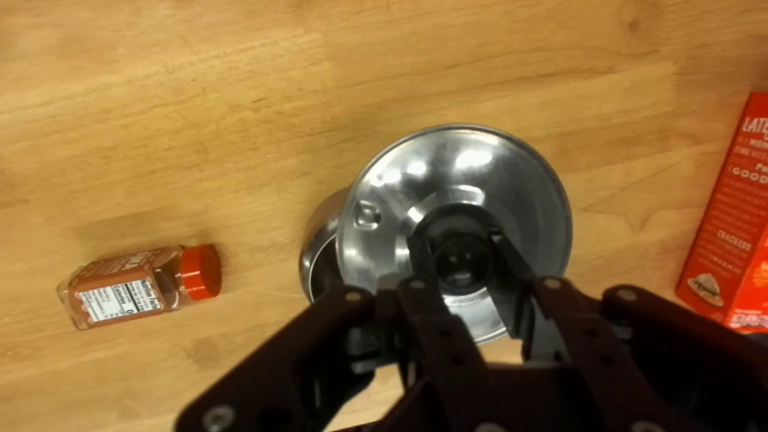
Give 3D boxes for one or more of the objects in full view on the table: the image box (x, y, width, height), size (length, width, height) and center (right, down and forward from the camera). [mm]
spice bottle: [57, 244, 164, 85], [107, 43, 44], [-186, 48, 349] mm

